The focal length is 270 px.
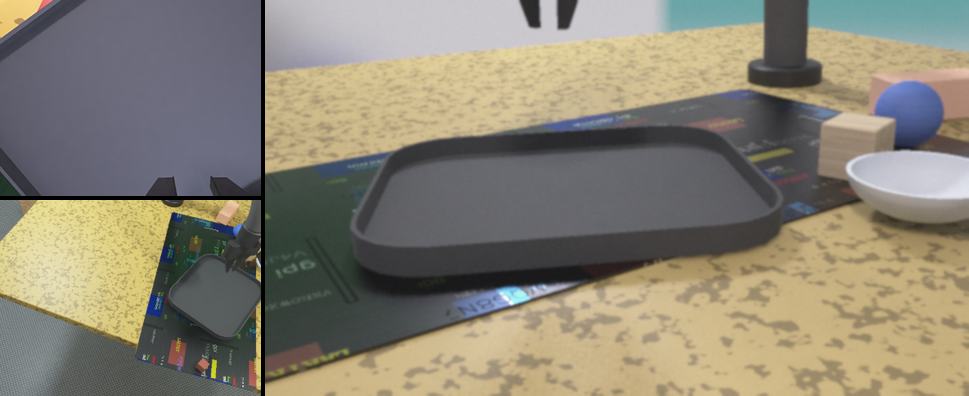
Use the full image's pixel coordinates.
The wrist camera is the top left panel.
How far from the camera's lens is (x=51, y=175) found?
247mm

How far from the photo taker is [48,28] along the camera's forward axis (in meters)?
0.218

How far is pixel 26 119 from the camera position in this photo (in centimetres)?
23.6

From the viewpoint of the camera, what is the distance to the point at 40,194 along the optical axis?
0.825ft

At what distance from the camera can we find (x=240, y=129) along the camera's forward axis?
0.753 ft

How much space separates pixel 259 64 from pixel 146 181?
0.139 metres

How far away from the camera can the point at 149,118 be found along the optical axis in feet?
0.758

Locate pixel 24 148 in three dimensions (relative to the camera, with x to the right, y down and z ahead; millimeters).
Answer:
(-91, 44, 242)

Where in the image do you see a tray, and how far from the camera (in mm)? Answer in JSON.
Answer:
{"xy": [156, 96], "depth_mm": 226}

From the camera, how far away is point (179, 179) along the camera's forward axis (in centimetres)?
24.2

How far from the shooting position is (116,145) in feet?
0.780

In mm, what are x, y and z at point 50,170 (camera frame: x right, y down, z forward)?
(-71, 65, 246)
